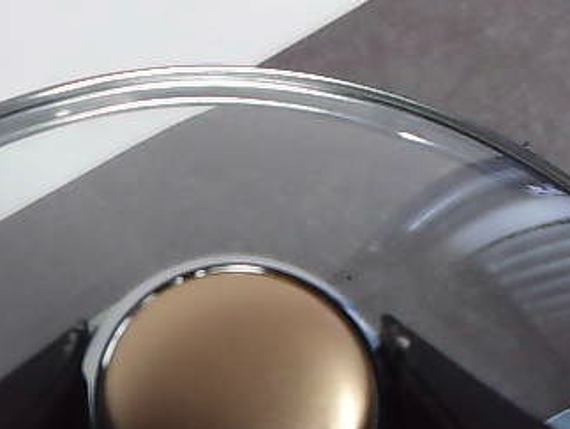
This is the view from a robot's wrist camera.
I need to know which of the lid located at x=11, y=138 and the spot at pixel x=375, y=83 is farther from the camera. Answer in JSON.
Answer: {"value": "spot at pixel x=375, y=83"}
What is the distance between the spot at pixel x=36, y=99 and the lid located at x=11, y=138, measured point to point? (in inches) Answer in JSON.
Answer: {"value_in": 0.5}
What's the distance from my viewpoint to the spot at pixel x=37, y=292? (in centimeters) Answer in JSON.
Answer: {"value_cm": 67.0}
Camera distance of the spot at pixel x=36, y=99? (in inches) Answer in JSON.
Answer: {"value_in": 7.8}
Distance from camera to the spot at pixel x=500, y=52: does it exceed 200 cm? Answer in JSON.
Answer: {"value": false}
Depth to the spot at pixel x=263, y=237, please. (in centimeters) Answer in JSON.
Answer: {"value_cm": 68.2}
